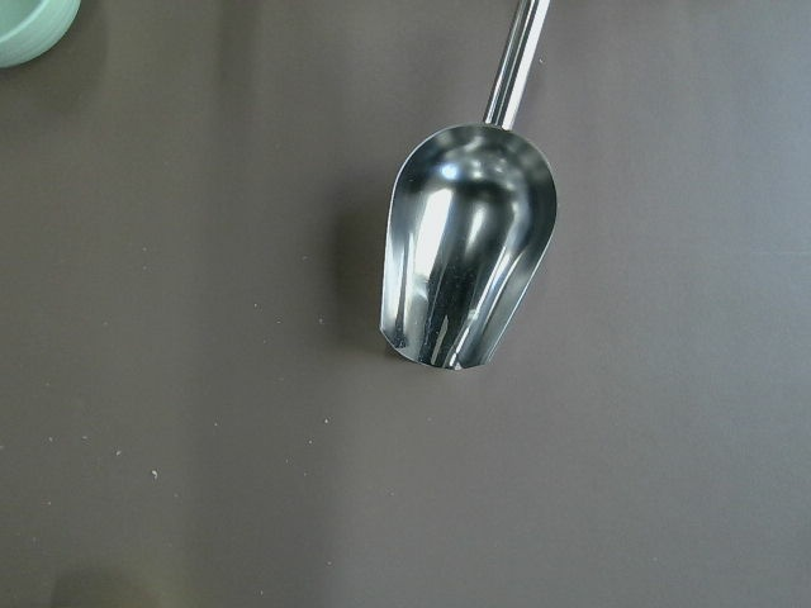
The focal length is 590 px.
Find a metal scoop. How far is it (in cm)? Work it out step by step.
Position in the image: (474, 202)
Endpoints: (399, 174), (554, 190)
Size in the image = √((554 − 399)² + (190 − 174)²) = 156 px
True size ≈ 9.1 cm
Distance = focal length × true size / size in the image = 590 × 9.1 / 156 = 34.4 cm
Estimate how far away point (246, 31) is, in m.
0.396
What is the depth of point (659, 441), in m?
0.364
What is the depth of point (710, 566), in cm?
35.6
